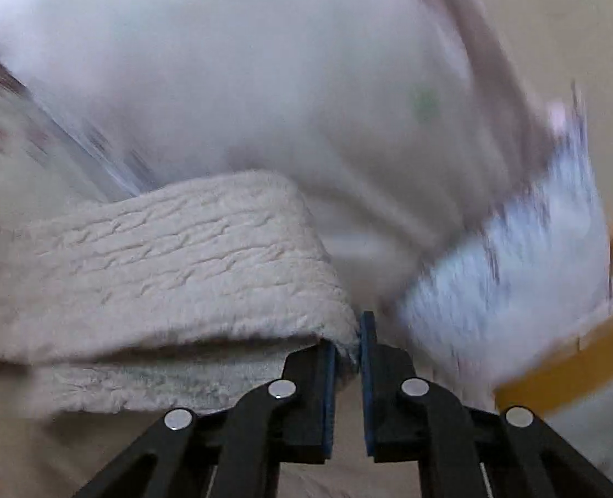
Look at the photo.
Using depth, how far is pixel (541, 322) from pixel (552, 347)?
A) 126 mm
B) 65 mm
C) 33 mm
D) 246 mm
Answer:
A) 126 mm
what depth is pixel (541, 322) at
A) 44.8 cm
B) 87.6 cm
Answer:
A) 44.8 cm
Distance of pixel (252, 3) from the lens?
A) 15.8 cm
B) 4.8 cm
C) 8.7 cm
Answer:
A) 15.8 cm
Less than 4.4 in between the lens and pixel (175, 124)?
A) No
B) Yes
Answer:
A) No
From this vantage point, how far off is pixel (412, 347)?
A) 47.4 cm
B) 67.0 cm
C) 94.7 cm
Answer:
A) 47.4 cm
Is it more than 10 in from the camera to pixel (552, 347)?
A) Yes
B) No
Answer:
A) Yes
